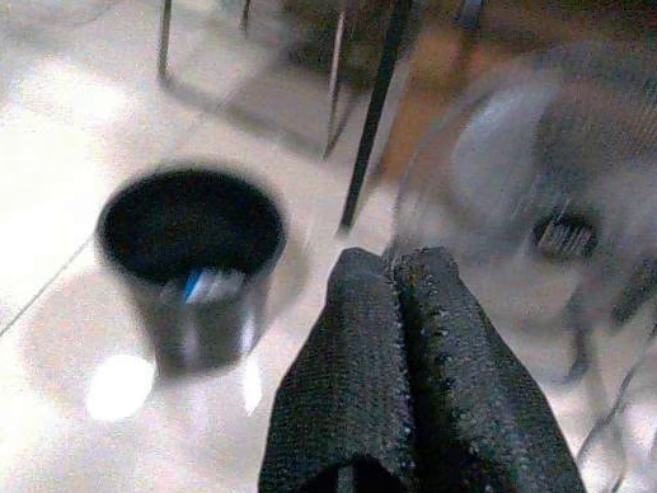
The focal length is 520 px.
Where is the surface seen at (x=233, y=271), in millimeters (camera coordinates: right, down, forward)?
(-161, 41, 887)

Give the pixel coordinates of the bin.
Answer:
[192, 252]

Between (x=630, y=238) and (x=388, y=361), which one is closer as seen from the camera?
(x=388, y=361)

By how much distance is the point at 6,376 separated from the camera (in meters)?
0.793

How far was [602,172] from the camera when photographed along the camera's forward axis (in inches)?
24.69

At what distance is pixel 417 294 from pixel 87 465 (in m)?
0.801

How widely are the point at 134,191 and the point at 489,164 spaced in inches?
19.04

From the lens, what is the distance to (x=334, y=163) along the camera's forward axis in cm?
114.6

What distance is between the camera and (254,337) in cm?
81.6

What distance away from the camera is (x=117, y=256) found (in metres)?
0.721

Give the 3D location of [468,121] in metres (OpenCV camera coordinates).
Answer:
(0.170, -0.152, 0.607)

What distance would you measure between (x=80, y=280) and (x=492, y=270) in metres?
0.678

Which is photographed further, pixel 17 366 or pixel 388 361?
pixel 17 366

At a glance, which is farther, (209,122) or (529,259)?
(209,122)

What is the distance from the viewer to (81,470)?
2.395 ft

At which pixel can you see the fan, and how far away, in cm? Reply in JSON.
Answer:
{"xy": [586, 196], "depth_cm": 62.7}

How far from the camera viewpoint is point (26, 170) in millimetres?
1012

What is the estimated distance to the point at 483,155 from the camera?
627mm
